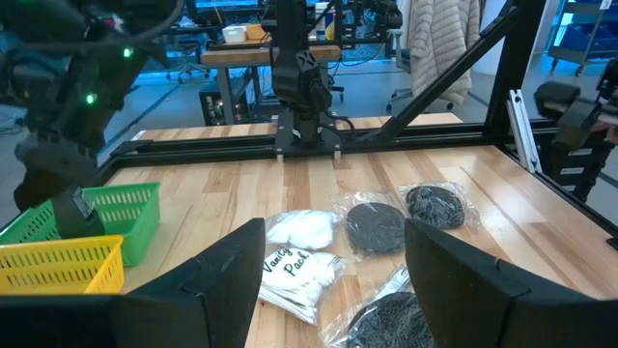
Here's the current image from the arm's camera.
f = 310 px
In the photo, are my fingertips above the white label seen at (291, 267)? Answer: yes
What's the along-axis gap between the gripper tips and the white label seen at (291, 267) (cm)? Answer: 18
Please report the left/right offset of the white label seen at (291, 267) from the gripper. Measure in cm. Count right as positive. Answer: -3
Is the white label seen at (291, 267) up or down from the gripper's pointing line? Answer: down
